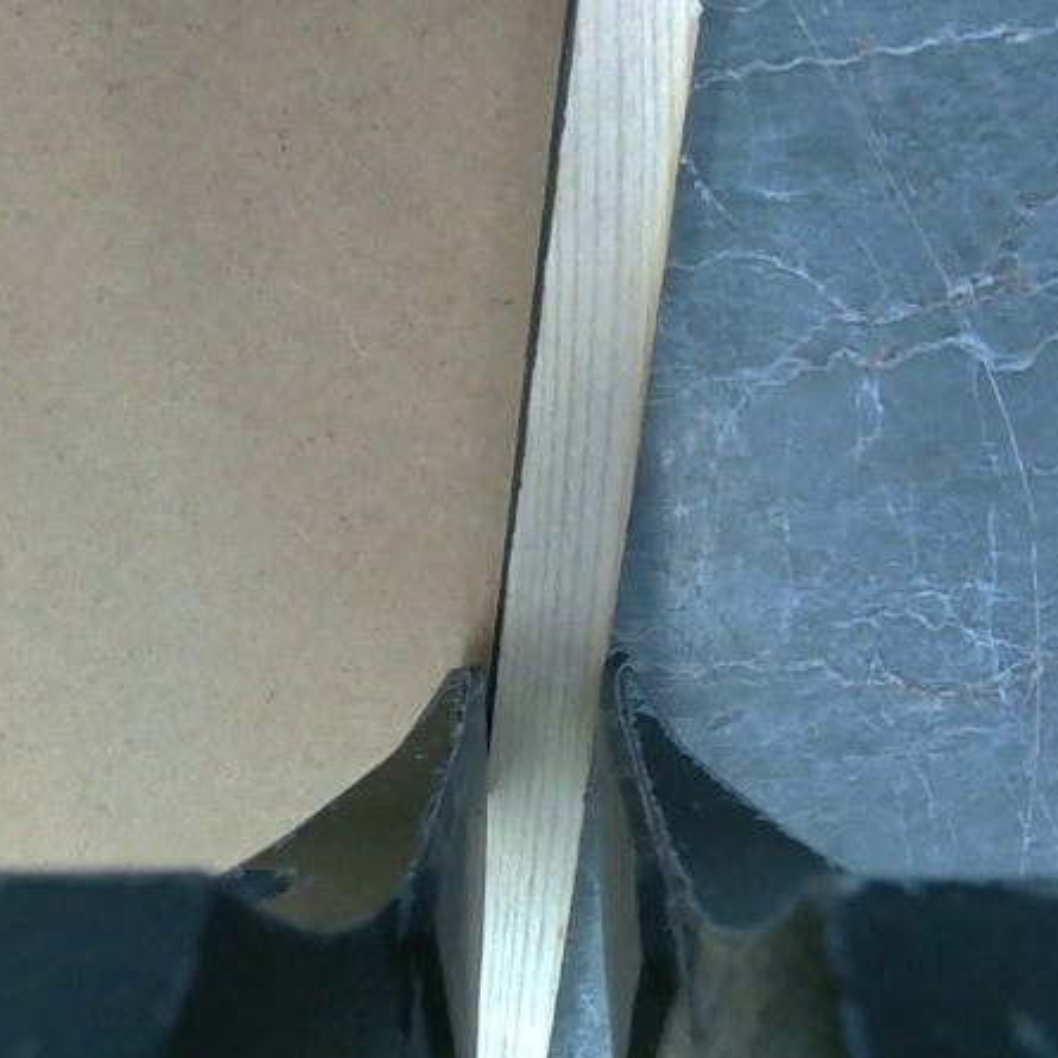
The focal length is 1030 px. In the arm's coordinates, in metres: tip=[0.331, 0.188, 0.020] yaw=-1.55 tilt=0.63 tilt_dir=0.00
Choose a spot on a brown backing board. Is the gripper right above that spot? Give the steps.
Brown backing board: pixel (46, 284)
Going straight down, the gripper lands at: (544, 675)
Offset right in the image: about -0.067 m
Offset up in the image: about 0.056 m
Image right, in the arm's axes = (cos(yaw), sin(yaw)) = (cos(-1.55), sin(-1.55)) = (0.021, -1.000)
Image up, in the arm's axes = (-sin(yaw), cos(yaw)) = (1.000, 0.021)
Move = offset right * image right + offset up * image up = -0.067 * (0.021, -1.000) + 0.056 * (1.000, 0.021) = (0.055, 0.068) m
New position = tip + move = (0.331, 0.188) + (0.055, 0.068) = (0.386, 0.256) m
Length of the move = sqrt(0.055^2 + 0.068^2) = 0.087 m
Lined up (within 0.02 m)? 0.087 >= 0.02, so no
